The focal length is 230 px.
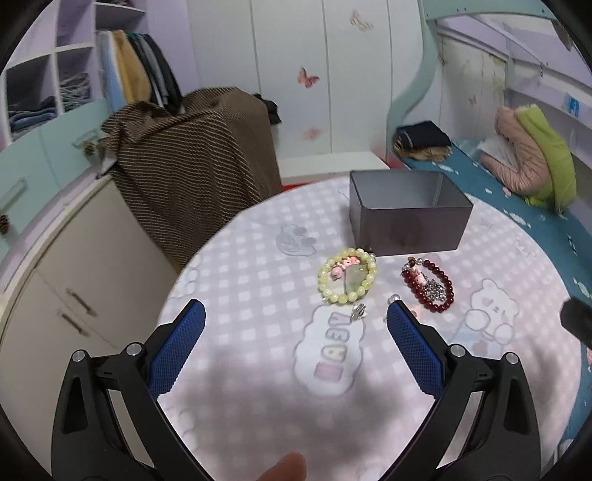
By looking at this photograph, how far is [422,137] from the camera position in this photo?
1.047 meters

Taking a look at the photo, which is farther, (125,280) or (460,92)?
(460,92)

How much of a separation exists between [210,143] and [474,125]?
1797mm

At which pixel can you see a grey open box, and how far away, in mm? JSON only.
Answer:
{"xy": [407, 218], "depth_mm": 219}

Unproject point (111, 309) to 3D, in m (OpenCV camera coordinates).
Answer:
(-0.582, 0.225, 0.511)

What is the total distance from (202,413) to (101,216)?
0.695 meters

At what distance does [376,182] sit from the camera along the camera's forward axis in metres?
0.290

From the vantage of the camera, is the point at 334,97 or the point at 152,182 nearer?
the point at 152,182

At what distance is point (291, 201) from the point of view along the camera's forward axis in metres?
0.365

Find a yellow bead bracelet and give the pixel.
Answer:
[347, 276]

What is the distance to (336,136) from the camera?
51.06 inches

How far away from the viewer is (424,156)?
3.504 feet

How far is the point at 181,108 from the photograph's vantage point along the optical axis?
3.160 ft

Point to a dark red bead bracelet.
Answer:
(429, 288)

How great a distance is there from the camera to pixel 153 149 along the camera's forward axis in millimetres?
561

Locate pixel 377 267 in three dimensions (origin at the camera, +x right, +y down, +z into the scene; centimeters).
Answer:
(9.2, 3.3, 24.5)

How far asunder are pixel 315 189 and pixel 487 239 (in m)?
0.300

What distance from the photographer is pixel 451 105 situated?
1096 mm

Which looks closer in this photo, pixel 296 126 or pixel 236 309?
pixel 236 309

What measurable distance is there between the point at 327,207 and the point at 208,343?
25.1cm
